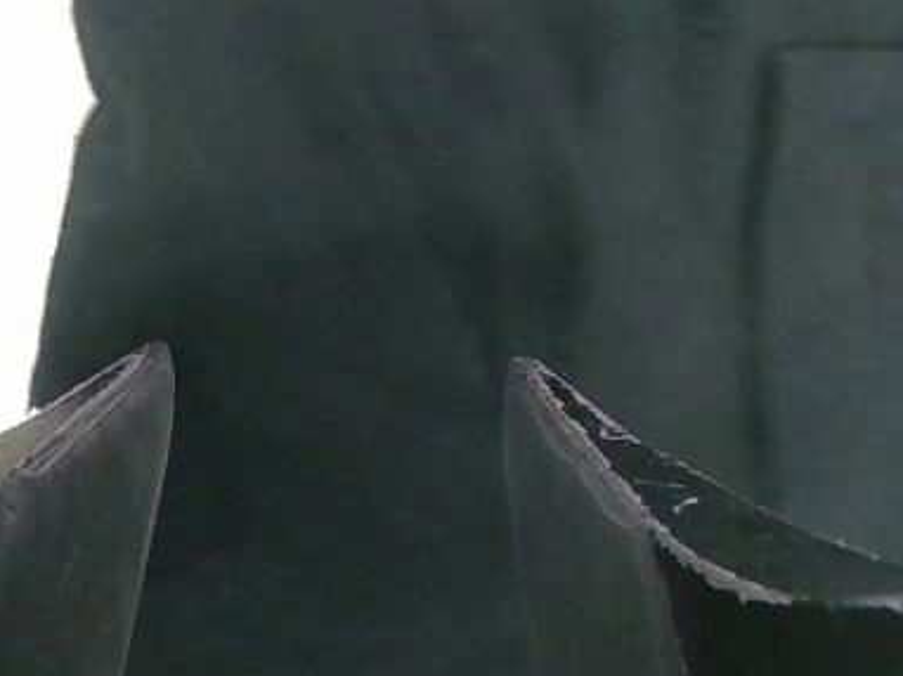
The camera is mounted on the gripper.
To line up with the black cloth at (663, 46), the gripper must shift right.
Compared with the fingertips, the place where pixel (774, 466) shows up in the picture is lower.
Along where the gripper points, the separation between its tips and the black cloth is 69 millimetres.
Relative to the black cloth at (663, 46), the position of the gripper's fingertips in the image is lower.
